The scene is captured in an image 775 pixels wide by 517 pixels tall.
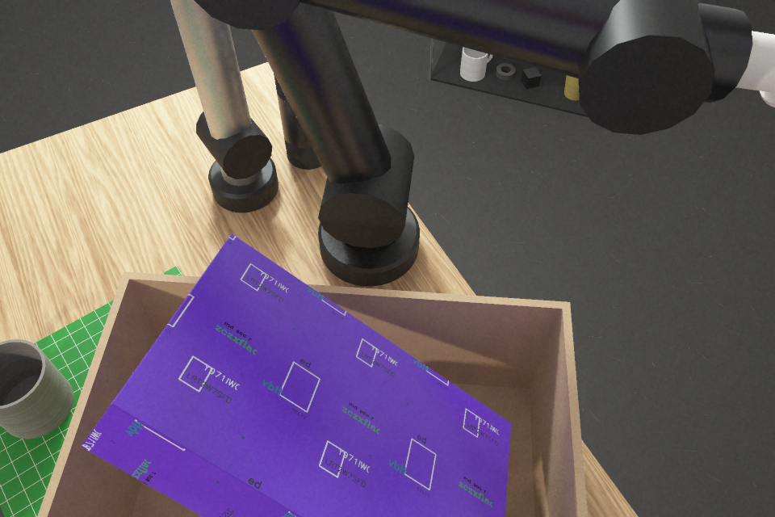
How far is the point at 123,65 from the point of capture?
2.289 m

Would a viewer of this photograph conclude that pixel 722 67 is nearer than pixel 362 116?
Yes

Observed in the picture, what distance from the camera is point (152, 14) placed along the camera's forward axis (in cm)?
244.5

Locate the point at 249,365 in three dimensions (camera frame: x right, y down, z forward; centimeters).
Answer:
(-9.5, 7.3, 48.1)

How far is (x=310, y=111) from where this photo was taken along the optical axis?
639mm

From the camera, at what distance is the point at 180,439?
1.361ft

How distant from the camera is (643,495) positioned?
1504 mm

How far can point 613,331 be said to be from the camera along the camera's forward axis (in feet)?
5.685

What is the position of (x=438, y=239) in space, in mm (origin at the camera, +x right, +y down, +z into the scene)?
(139, -51, 1892)

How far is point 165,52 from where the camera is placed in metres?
2.327

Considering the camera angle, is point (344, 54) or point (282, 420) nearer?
point (282, 420)

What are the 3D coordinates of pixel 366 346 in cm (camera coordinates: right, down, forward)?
(-1.7, 7.1, 56.4)

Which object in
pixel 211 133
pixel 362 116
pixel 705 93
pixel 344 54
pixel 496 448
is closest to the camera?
pixel 705 93

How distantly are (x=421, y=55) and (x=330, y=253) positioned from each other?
5.466 feet

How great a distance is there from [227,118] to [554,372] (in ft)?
1.449

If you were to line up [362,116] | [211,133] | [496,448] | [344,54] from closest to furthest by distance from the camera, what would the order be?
[496,448], [344,54], [362,116], [211,133]

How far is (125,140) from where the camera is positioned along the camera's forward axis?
96.0cm

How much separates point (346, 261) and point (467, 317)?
212 mm

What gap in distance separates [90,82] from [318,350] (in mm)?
2034

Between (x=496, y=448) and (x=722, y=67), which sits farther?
(x=496, y=448)

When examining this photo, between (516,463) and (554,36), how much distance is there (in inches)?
16.34

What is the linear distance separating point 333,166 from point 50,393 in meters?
0.358

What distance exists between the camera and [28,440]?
71.7 centimetres
